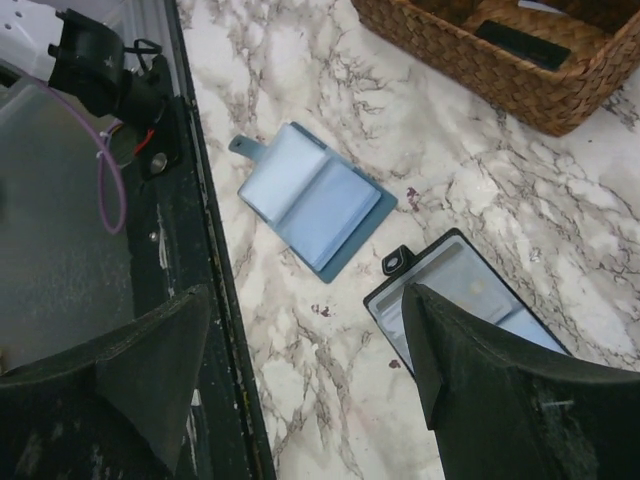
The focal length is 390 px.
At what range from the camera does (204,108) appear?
520 mm

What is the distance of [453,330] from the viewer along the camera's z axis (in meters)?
0.099

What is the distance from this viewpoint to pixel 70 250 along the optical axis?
0.576 metres

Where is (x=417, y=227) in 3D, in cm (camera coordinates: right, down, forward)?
(8.4, -1.4, 34.9)

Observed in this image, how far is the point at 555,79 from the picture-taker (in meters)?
0.248

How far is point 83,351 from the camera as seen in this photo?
3.42 inches

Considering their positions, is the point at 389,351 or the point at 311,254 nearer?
the point at 389,351

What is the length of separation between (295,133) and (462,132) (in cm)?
16.1

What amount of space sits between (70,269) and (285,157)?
1.271ft

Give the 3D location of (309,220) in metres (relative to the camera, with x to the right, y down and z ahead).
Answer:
(-0.014, -0.022, 0.388)

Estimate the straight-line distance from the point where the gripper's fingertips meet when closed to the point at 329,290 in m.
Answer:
0.226

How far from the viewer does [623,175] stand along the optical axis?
0.287m

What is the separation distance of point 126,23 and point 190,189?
1.288 feet

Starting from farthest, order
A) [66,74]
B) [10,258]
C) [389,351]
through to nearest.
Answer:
[10,258] > [66,74] > [389,351]

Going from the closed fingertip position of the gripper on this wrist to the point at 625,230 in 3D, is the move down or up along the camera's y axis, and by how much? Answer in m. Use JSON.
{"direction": "up", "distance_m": 0.028}

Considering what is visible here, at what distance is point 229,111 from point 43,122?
453 mm

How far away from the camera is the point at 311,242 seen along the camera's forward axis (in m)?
0.381

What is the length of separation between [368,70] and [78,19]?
32.3 cm

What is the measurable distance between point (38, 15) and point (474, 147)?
1.492 feet

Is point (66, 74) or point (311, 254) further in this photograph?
point (66, 74)

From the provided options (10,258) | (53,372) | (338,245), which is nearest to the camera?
(53,372)

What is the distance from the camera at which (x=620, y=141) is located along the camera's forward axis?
0.963 ft

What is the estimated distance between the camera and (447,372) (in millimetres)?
105

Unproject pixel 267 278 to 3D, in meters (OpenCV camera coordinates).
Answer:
(-0.058, 0.037, 0.408)

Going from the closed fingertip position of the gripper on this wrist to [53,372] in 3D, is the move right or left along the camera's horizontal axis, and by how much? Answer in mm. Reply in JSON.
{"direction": "left", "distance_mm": 44}

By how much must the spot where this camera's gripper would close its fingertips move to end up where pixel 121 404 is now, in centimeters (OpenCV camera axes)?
(-3.8, 1.6, -6.4)

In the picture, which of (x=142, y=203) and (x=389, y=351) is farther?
(x=142, y=203)
